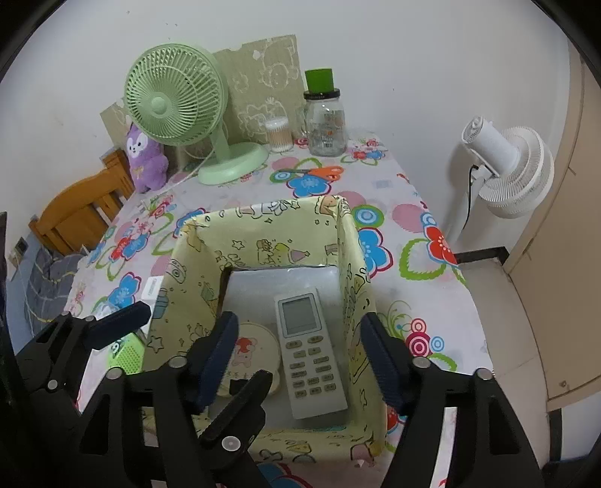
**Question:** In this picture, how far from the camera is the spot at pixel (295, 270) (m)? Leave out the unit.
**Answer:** 0.261

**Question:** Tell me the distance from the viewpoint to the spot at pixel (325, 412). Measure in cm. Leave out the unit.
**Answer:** 14.7

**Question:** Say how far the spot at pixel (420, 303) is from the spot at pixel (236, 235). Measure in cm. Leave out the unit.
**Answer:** 20.3

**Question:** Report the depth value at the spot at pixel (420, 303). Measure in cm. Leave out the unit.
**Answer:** 22.0

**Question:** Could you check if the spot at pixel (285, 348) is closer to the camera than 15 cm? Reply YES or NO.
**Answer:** NO.

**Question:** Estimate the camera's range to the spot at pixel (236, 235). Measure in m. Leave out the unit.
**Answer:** 0.223

